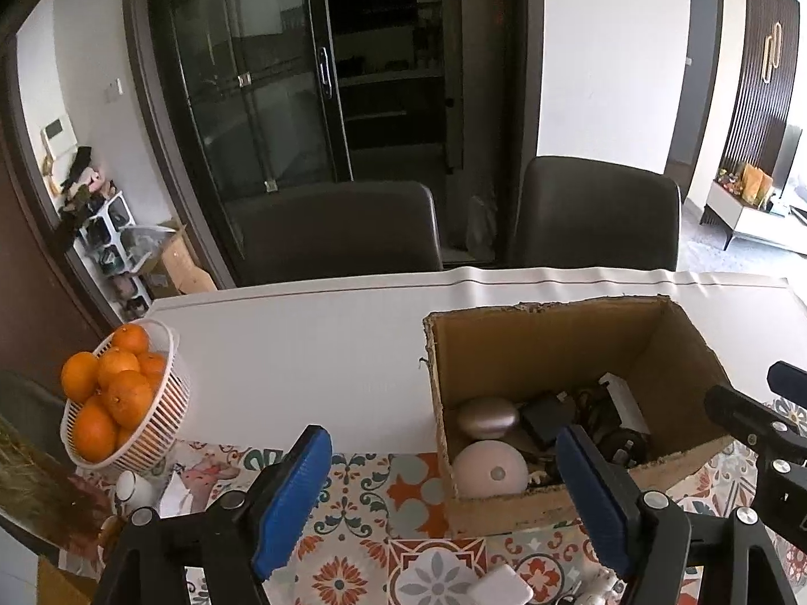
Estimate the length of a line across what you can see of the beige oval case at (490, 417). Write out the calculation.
Actual span ≈ 6.1 cm
Opposite edges: (456, 420), (518, 416)
Span in the image = √((518 − 456)² + (420 − 416)²) = 62 px
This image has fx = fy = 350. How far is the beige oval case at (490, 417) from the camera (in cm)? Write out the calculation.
Distance = focal length × actual span / span in the image = 350 × 6.1 / 62 = 34.4 cm
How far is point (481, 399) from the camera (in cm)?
35.1
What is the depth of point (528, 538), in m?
0.290
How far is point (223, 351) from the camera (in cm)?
45.6
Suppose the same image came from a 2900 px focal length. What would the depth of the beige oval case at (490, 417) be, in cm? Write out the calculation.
Distance = focal length × actual span / span in the image = 2900 × 6.1 / 62 = 285.3 cm
